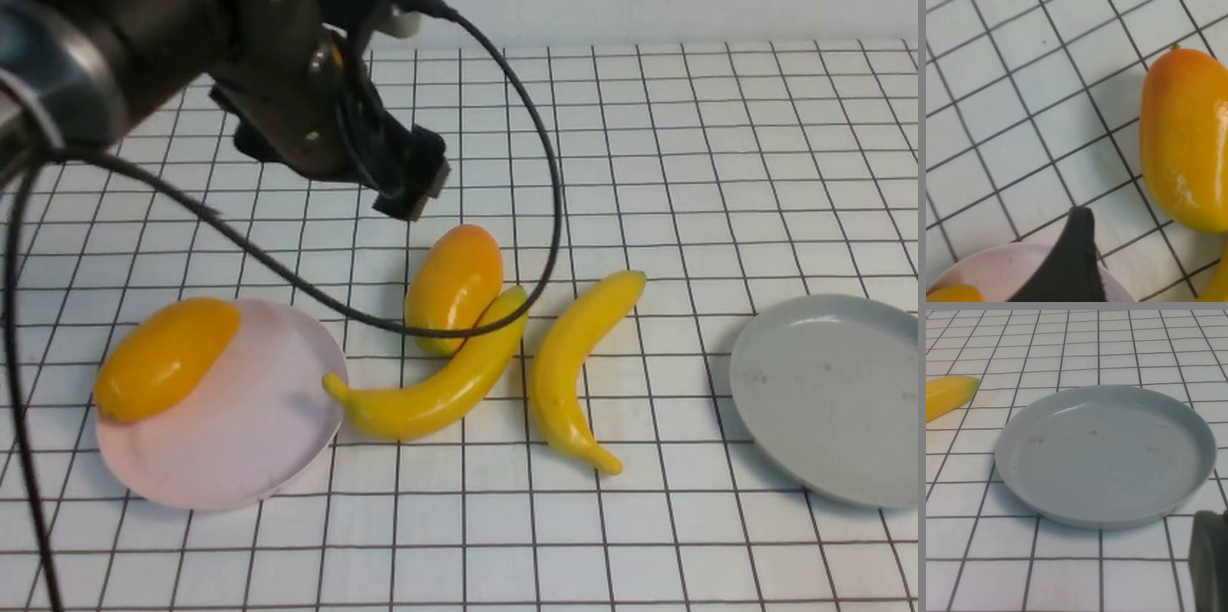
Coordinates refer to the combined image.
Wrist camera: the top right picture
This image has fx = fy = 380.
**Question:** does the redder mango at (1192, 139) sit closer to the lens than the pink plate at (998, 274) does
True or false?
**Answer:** true

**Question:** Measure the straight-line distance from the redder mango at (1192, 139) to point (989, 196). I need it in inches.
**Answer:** About 6.1 in, straight-line.

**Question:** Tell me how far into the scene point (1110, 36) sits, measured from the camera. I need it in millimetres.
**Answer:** Roughly 301 mm.

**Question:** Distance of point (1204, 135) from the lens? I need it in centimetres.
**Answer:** I'd say 22.9 cm.

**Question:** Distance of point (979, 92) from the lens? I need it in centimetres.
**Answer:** Close to 30.2 cm.

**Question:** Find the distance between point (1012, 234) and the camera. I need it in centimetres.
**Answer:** Roughly 28.5 cm from the viewpoint.

